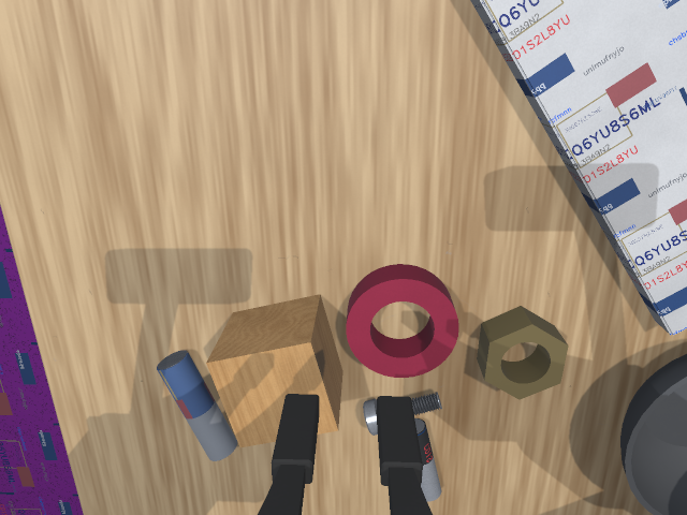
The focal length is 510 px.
Question: I'd like to know how much farther the bolt at x=418, y=406 is than the block at x=276, y=367 from where the camera is.
Answer: about 4.8 centimeters

Question: whether the spot at pixel x=545, y=29 is farther from the viewer than the spot at pixel x=478, y=160
(yes/no)
Answer: no

Question: Find the distance between the nut at x=529, y=368 and the camera.
Answer: about 27.0 centimeters

Question: Which object lies further away from the lens, the spot at pixel x=311, y=373 or the battery at x=198, y=405?
Answer: the battery at x=198, y=405

Question: What is the range offset of the spot at pixel x=637, y=336 behind the spot at pixel x=488, y=48?
Answer: about 4.8 centimeters

Question: How far does the spot at pixel x=561, y=313 lie from the point of view of this shot?
Answer: about 26.8 centimeters

Question: Depth reading at the spot at pixel x=60, y=449?
Answer: about 146.9 centimeters

